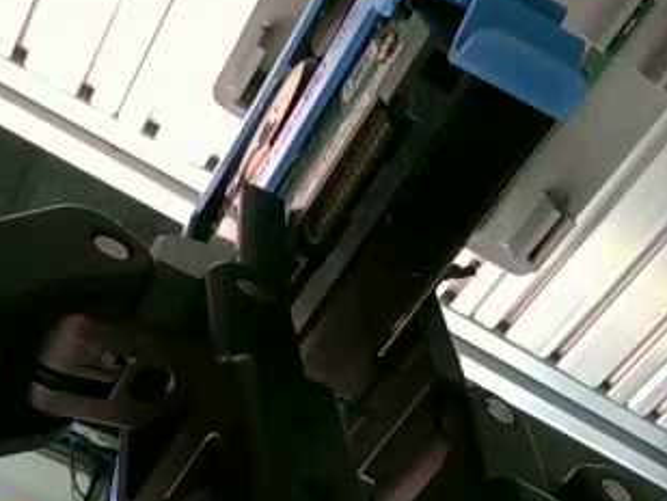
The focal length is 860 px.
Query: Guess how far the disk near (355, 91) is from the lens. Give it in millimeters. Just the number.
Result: 155
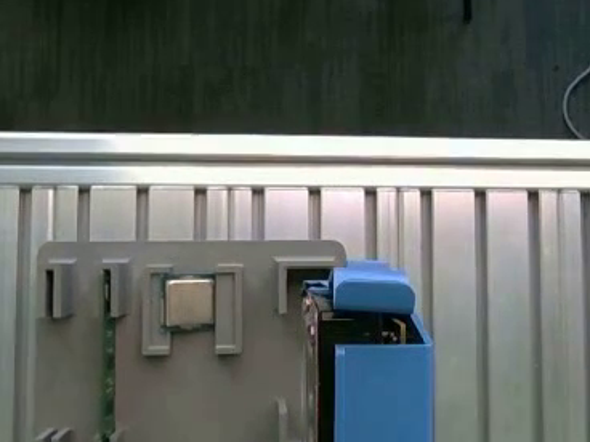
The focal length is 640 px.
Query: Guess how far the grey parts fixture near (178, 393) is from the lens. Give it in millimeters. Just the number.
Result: 423
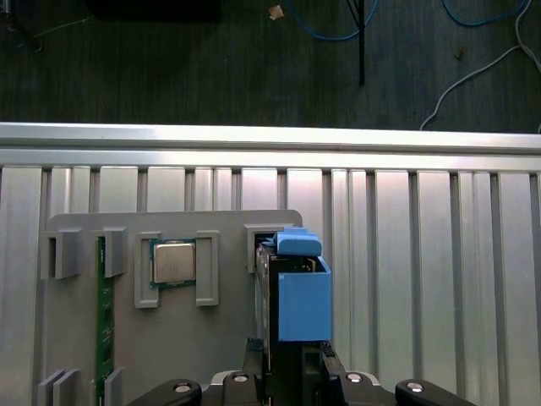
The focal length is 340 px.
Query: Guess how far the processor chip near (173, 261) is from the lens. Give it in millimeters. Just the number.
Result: 259
